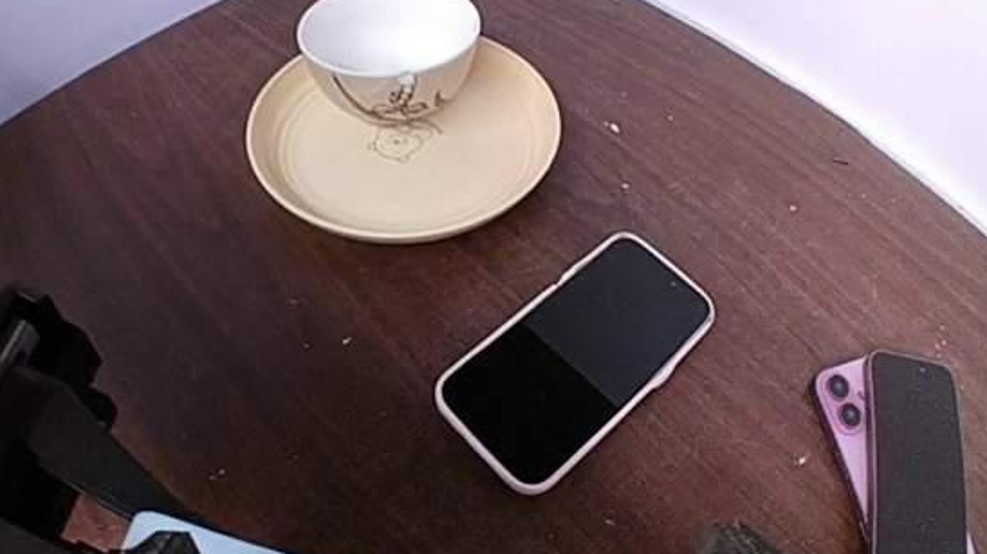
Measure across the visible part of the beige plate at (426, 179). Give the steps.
True span ≈ 19.1 cm
Edge pixels: (249, 159), (560, 129)
Span in the image = √((560 − 249)² + (159 − 129)²) = 312 px
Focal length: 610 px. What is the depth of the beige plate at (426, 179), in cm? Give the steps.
Depth = focal length × true span / span in the image = 610 × 19.1 / 312 = 37.3 cm
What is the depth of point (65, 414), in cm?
13.3
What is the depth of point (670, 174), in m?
0.388
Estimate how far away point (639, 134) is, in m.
0.411
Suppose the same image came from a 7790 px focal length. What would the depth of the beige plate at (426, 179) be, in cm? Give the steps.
Depth = focal length × true span / span in the image = 7790 × 19.1 / 312 = 476.9 cm
